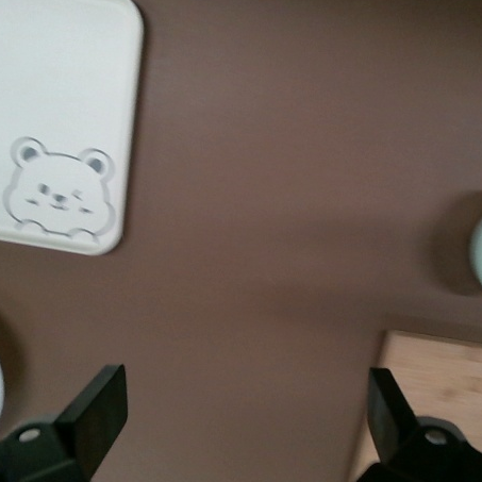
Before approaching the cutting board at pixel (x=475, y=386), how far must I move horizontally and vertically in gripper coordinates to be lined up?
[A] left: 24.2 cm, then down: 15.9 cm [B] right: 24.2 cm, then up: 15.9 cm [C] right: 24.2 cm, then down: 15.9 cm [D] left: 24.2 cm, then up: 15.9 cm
C
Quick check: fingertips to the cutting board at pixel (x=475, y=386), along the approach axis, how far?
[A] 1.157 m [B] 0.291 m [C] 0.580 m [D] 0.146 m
B
